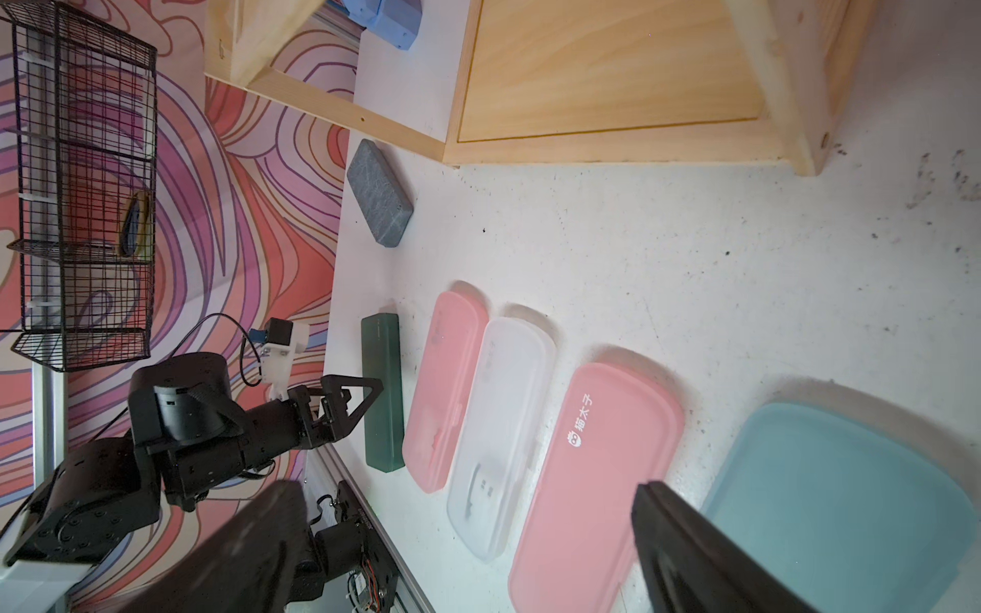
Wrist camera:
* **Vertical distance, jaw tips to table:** 18.0 centimetres
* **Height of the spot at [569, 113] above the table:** 2.5 centimetres
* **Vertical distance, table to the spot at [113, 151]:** 30.6 centimetres
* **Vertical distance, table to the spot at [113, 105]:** 30.7 centimetres
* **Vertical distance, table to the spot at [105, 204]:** 31.2 centimetres
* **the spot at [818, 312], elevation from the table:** 0.0 centimetres
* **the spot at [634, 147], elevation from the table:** 2.5 centimetres
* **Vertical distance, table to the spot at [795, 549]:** 1.6 centimetres
